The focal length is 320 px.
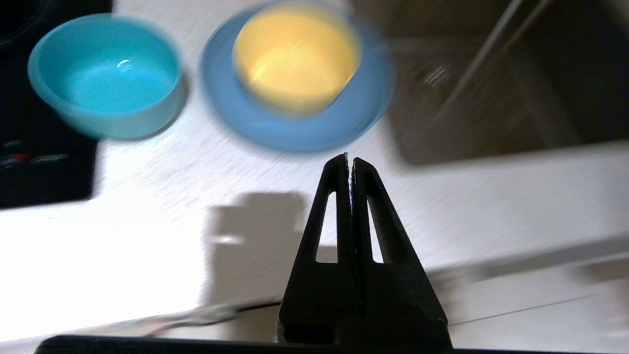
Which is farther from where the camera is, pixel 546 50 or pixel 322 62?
pixel 546 50

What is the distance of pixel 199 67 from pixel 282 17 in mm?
111

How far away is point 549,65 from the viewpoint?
66.9cm

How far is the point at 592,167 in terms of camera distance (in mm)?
385

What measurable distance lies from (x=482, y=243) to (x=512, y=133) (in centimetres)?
41.7

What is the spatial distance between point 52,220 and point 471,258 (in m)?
0.39

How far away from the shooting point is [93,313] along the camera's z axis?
0.25 metres

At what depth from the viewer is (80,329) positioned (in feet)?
0.81

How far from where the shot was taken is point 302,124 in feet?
1.15

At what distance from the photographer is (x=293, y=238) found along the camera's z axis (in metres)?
0.30

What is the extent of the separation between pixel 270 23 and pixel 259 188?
0.19 meters

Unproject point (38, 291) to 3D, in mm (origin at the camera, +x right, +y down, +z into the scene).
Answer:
(-226, 87, 254)

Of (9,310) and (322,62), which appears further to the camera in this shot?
(322,62)

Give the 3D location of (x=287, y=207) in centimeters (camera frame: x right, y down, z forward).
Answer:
(-3.2, 2.5, 31.7)

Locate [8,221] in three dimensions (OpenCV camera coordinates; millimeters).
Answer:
(-268, 33, 273)

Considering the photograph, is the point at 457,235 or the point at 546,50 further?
the point at 546,50

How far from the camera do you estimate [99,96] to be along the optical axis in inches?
12.56

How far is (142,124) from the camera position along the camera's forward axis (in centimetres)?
29.7

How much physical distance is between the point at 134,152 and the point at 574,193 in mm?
480

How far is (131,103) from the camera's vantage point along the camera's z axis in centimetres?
32.6

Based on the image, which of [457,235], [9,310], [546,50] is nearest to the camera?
[9,310]

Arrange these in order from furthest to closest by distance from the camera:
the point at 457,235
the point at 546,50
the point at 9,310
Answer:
the point at 546,50 > the point at 457,235 > the point at 9,310

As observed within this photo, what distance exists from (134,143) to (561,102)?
75.6 cm
